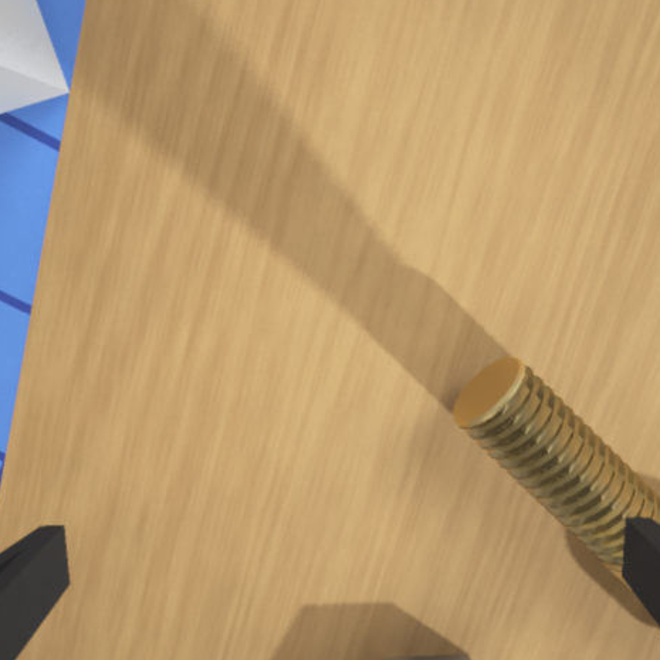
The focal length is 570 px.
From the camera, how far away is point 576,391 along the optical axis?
13.8 cm

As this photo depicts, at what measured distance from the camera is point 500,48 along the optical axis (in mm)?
120

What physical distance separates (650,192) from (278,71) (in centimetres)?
8.7

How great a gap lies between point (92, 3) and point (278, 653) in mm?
162

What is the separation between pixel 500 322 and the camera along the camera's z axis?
5.27 inches

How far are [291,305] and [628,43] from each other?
9.3cm

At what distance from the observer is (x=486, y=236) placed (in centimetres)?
12.9

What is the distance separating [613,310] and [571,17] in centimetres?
6.5

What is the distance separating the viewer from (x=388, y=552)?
0.485 feet

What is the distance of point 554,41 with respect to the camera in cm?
12.0

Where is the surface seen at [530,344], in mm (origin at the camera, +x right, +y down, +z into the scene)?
(47, 3, 135)

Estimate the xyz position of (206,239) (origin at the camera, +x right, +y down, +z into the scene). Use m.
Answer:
(-0.028, -0.021, 0.130)

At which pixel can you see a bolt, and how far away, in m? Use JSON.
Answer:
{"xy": [567, 467], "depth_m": 0.115}

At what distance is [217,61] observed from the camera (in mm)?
122

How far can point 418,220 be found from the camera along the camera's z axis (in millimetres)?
129
